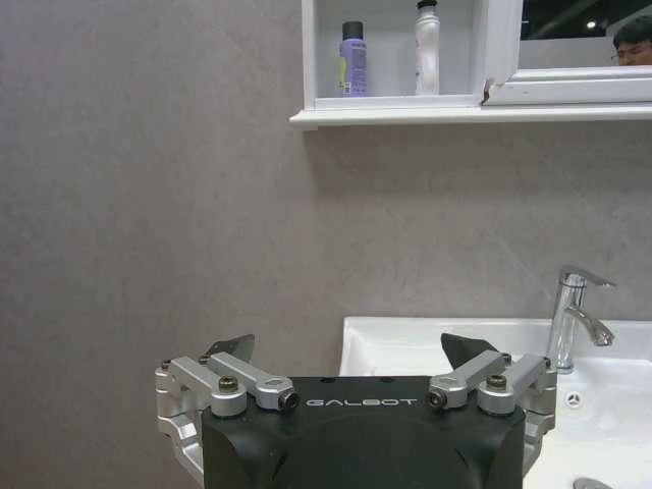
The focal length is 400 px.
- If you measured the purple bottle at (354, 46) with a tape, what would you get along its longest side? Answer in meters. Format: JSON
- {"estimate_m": 0.117}
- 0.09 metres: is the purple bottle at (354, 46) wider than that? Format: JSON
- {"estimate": false}
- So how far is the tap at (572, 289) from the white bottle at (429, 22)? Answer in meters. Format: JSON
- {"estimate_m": 0.500}
